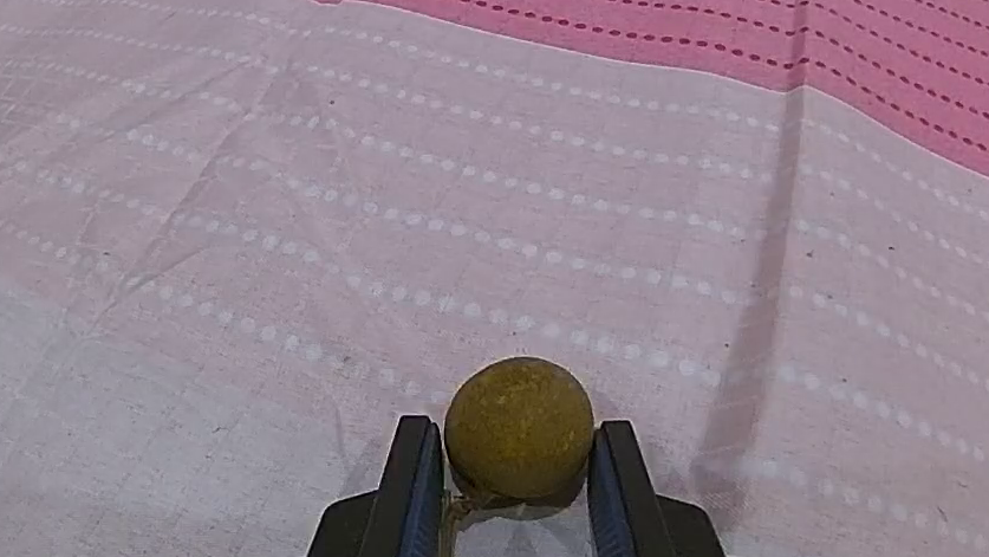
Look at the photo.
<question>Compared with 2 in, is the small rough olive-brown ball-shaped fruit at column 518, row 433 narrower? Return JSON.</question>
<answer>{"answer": true}</answer>
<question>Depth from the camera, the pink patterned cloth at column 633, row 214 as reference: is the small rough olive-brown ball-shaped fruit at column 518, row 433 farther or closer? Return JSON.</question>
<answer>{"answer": "closer"}</answer>
